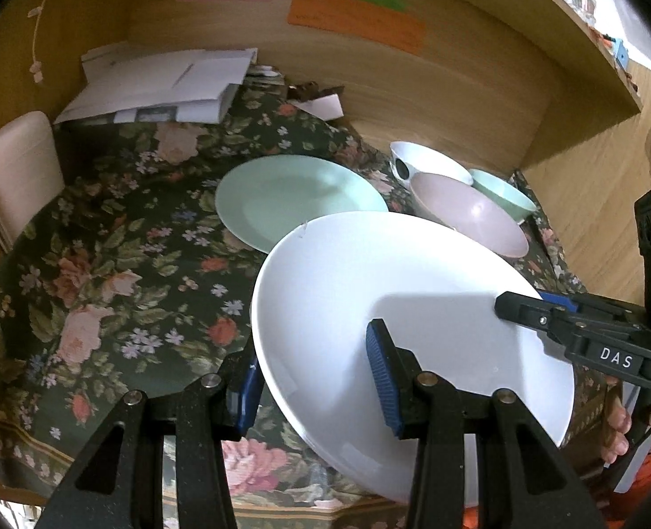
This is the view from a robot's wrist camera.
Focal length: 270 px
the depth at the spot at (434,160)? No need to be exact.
~0.43 m
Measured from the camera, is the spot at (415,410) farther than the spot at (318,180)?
No
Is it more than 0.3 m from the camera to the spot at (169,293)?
No
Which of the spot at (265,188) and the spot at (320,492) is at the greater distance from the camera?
The spot at (265,188)
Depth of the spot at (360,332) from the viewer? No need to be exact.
~0.13 m
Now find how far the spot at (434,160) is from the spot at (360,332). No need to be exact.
~0.41 m
